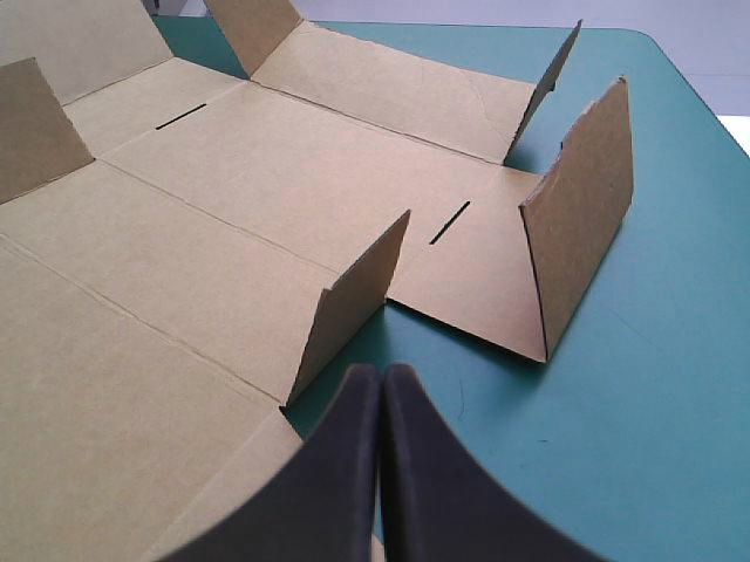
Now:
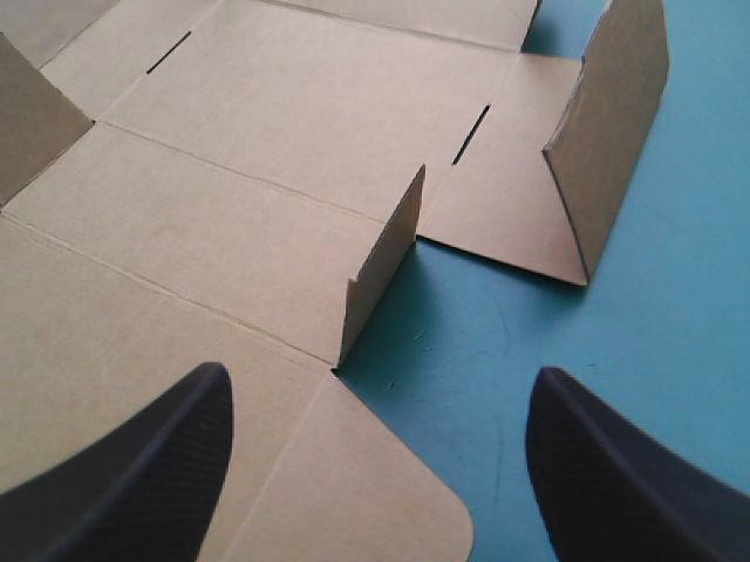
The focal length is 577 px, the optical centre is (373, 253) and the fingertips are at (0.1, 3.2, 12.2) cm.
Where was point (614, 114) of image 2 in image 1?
[583, 208]
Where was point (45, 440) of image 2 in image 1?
out of view
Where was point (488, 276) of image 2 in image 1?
[450, 347]
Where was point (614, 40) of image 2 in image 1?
[589, 142]
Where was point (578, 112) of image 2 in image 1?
[553, 187]
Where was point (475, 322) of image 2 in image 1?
[432, 385]
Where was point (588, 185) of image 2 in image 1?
[556, 259]
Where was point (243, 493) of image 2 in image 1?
[155, 520]
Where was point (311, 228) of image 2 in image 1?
[284, 278]
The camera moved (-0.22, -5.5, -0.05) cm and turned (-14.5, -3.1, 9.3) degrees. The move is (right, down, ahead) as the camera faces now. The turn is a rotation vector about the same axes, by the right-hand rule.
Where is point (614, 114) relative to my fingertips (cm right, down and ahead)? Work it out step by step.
Match in image 1: (583, 208)
Lens distortion: small
With the camera's turn undone = (583, 208) rotated by (14.5, 3.1, -9.3) degrees = (610, 13)
Disparity in y = 13 - 114 = -101 px
Pixels from centre = 13 - 253 = -240 px
Depth = (focal length * move down - pixels from centre * move ahead) / disparity = (577 * (-5.5) - (-240) * (-0.05)) / (-101) = (-3173.5 - 12) / (-101) = -3185.5 / (-101) = 31.5 cm
Right of the camera: about 13.0 cm
Down from the camera: about -7.5 cm
From the fingertips = (right, down, depth) - fingertips = (13.0, -7.5, 31.5) - (0.1, 3.2, 12.2) = (12.9, -10.7, 19.3) cm
Between the fingers? no
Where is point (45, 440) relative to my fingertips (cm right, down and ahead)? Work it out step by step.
Match in image 1: out of view, so can't triangulate
Depth: about 31.3 cm
Right of the camera: about -17.6 cm
Down from the camera: about 10.0 cm
From the fingertips = (right, down, depth) - fingertips = (-17.6, 10.0, 31.3) - (0.1, 3.2, 12.2) = (-17.7, 6.8, 19.1) cm
Between the fingers? no
